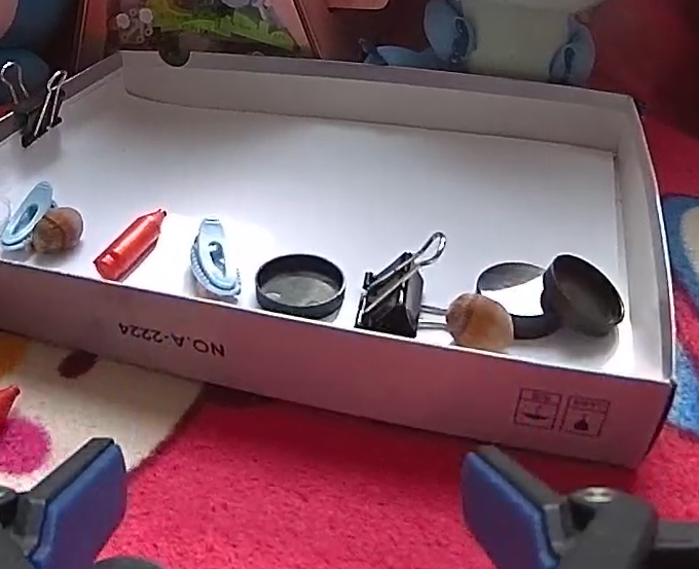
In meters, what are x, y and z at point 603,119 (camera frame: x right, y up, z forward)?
(0.134, 0.085, 0.380)

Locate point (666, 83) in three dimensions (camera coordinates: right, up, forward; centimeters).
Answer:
(19.8, 12.3, 43.6)

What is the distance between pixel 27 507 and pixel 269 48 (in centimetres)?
37.5

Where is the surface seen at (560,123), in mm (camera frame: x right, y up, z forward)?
(112, 84, 387)

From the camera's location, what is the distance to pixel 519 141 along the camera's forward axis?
39.4 centimetres

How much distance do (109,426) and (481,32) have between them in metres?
0.28

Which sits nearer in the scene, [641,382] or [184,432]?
[641,382]

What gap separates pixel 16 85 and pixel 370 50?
0.19m

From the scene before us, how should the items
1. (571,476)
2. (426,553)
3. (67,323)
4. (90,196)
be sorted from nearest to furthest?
(426,553), (571,476), (67,323), (90,196)

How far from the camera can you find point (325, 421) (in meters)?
0.23

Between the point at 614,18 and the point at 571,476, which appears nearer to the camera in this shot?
the point at 571,476

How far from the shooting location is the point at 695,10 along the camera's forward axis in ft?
1.38

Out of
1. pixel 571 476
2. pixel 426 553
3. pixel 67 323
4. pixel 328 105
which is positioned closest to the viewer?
pixel 426 553

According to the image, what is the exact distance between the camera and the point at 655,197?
0.939 ft

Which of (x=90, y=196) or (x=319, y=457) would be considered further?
(x=90, y=196)

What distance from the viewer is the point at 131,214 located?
0.33 metres

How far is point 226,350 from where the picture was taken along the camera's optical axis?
0.23m

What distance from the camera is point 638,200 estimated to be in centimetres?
31.1

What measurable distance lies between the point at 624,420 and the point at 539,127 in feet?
0.73

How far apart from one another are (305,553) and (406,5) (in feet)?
1.08

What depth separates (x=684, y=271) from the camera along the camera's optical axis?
0.979ft

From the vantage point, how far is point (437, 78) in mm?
394

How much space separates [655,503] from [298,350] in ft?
0.38
